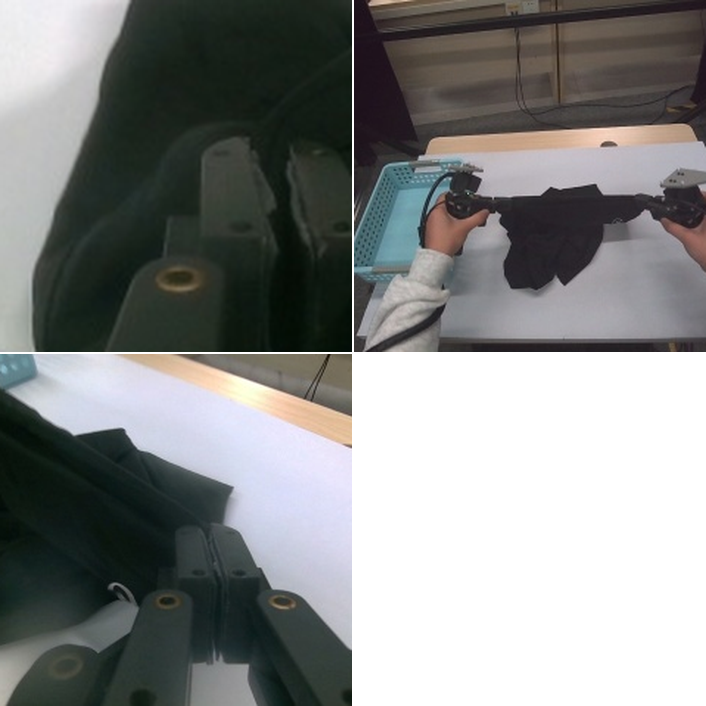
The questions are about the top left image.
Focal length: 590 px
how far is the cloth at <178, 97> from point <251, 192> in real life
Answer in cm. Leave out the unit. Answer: 16.2
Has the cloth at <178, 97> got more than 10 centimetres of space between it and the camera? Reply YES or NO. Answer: YES
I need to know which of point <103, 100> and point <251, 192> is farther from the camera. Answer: point <103, 100>
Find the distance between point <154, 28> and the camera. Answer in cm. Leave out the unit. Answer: 26.2
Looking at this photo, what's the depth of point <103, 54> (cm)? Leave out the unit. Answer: 25.4
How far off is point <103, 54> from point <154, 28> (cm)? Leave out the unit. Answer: 2.7
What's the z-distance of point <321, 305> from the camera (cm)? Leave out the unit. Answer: 8.1
